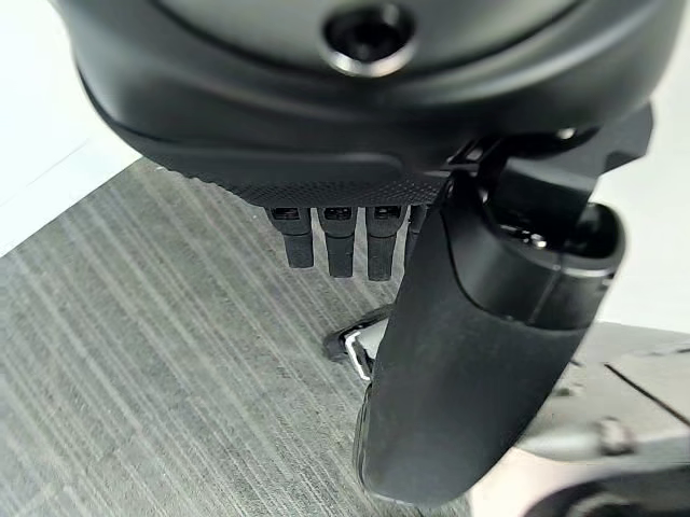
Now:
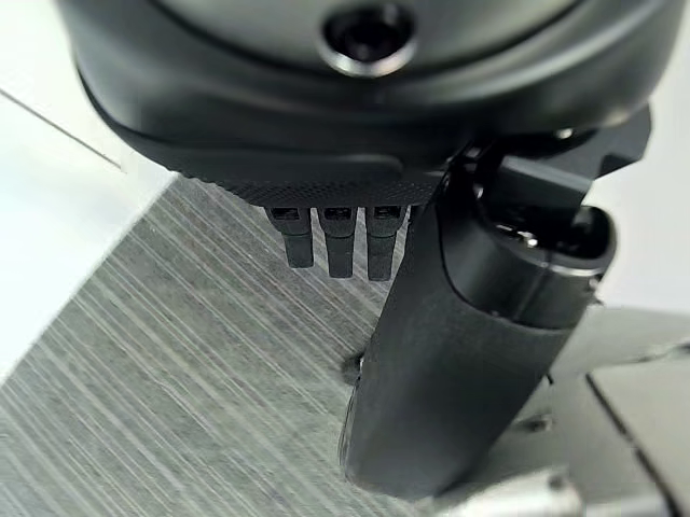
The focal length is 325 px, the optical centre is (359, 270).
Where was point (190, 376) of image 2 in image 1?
[169, 320]
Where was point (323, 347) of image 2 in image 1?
[309, 319]
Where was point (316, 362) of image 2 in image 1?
[299, 331]
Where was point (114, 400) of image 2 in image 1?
[85, 328]
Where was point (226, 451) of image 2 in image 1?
[192, 399]
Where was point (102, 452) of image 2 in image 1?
[61, 378]
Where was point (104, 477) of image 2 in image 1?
[58, 403]
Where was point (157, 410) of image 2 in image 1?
[129, 347]
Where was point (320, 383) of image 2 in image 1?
[300, 353]
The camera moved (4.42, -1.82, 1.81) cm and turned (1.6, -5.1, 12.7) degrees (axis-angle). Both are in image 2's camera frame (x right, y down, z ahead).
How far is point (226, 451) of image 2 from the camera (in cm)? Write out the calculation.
In image 1: (192, 399)
Lens distortion: small
With the camera's turn undone = (192, 399) rotated by (-1.6, 5.1, -12.7) degrees = (257, 434)
Disparity in x = 257 - 226 = 31 px
Pixels from centre = 257 - 359 = -102 px
Depth = (focal length * move right - pixels from centre * move ahead) / disparity = (325 * 4.42 - (-102) * 1.81) / 31 = (1436.5 - (-184.62)) / 31 = 1621.12 / 31 = 52.3 cm
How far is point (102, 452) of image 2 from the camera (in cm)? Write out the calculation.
In image 1: (61, 378)
Lens distortion: small
With the camera's turn undone = (61, 378) rotated by (-1.6, 5.1, -12.7) degrees = (136, 437)
Disparity in x = 136 - 102 = 34 px
Pixels from centre = 136 - 359 = -223 px
Depth = (focal length * move right - pixels from centre * move ahead) / disparity = (325 * 4.42 - (-223) * 1.81) / 34 = (1436.5 - (-403.63)) / 34 = 1840.13 / 34 = 54.1 cm
